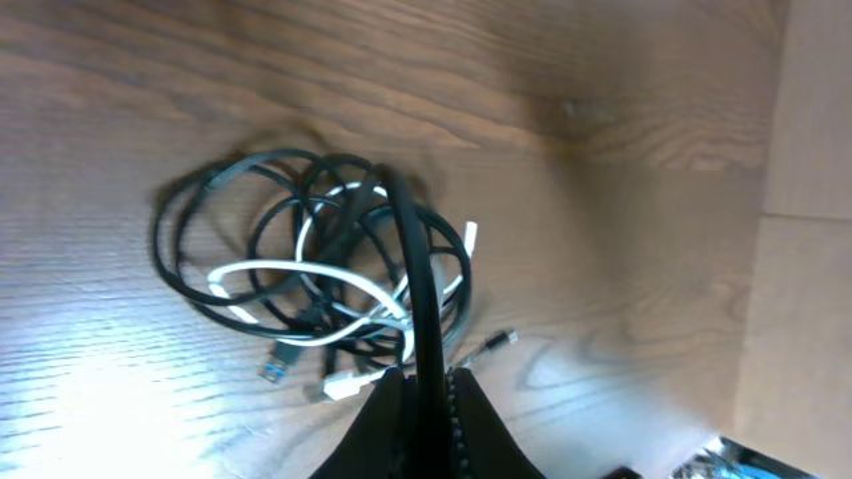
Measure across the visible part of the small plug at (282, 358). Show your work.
Real span: about 2.5 cm
Edge pixels: (270, 381), (290, 345)
Span in pixels = sqrt((290 - 270)^2 + (381 - 345)^2) = 41 px
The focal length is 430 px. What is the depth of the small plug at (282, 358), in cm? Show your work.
Distance from the camera = focal length * real span / span in pixels = 430 * 2.5 / 41 = 26.2 cm
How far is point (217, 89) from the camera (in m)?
0.23
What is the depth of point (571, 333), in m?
0.44
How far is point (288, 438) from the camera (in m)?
0.28
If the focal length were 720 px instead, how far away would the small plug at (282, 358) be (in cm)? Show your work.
Distance from the camera = focal length * real span / span in pixels = 720 * 2.5 / 41 = 43.9 cm
